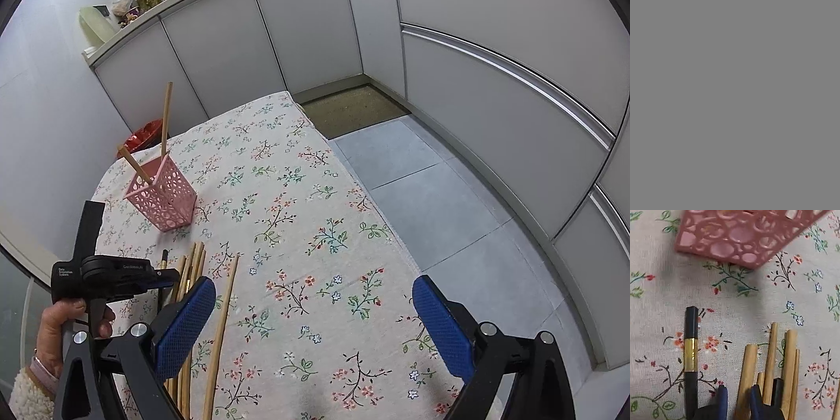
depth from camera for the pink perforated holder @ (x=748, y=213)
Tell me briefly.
Close to 9.5 cm.
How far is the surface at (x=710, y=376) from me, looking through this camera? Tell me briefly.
Maybe 11.8 cm.
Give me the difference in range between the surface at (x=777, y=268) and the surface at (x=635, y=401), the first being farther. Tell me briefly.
Around 6.6 cm, I think.
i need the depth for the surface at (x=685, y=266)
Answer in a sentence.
That's 13.2 cm.
